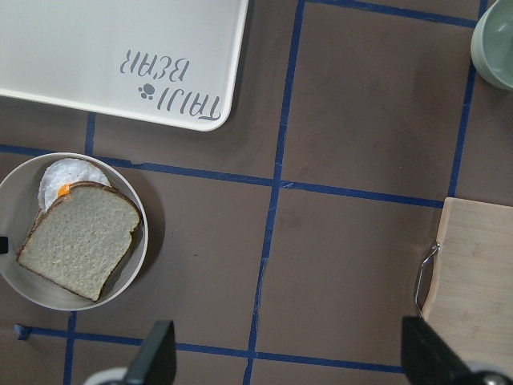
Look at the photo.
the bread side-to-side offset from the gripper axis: left 234 mm
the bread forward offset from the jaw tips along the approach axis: 293 mm
